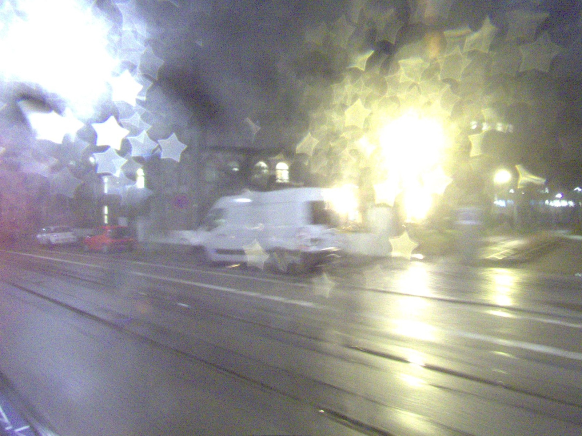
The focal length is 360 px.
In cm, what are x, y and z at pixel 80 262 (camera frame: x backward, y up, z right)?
(-1577, -189, -930)

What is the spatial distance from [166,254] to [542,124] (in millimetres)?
23544

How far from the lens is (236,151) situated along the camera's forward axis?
108 feet

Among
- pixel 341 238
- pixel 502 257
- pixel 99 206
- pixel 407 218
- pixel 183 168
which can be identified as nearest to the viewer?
pixel 341 238

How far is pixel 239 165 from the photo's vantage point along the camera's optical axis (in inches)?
1306

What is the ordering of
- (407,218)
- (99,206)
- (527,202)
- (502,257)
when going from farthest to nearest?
(99,206) → (527,202) → (407,218) → (502,257)

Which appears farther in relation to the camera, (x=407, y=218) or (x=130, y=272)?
(x=407, y=218)

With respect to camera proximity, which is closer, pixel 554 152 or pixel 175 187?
pixel 554 152

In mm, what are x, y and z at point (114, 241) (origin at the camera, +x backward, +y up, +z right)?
(-18713, -1210, -9260)

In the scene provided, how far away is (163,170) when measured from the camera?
34.7m

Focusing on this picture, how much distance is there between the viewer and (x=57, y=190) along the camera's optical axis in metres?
53.7

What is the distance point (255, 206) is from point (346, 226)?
2.81 metres

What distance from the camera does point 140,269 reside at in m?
12.7

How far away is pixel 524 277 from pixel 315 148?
67.1ft

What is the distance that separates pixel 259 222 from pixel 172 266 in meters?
5.10

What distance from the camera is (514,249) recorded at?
15.5 metres

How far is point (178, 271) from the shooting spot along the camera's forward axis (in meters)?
12.1

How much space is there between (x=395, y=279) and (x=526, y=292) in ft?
9.21

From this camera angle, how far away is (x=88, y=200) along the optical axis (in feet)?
170

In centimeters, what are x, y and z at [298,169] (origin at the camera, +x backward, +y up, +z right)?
(-2881, 378, 53)

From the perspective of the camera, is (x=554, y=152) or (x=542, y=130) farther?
(x=542, y=130)

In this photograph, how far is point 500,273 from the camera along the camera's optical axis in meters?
10.0

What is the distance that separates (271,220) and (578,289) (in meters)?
7.46
